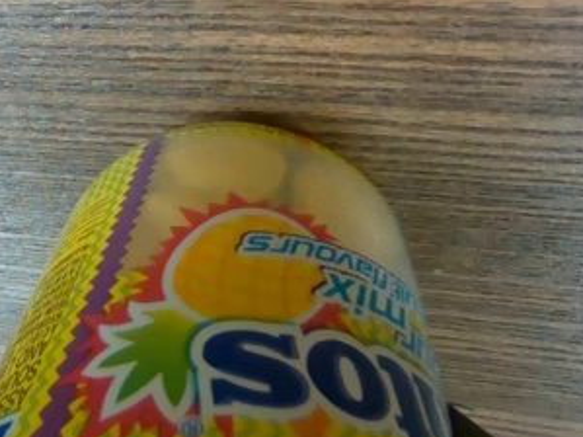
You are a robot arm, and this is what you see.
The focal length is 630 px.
Q1. How far into the scene is the point at x=303, y=196, counting from the camera? Measure in metres.
A1. Somewhere near 0.086 meters.

Q2. How far from the camera would you say the point at x=365, y=36 is? Measure in metres.
A2. Roughly 0.094 meters from the viewpoint.

Q3. Depth estimate for the point at x=422, y=233, please. Measure in metres.
A3. Estimated at 0.113 meters.

Q4. Give the depth of the point at x=484, y=279 relative to the camera. Measure in metres.
A4. Maybe 0.117 meters.

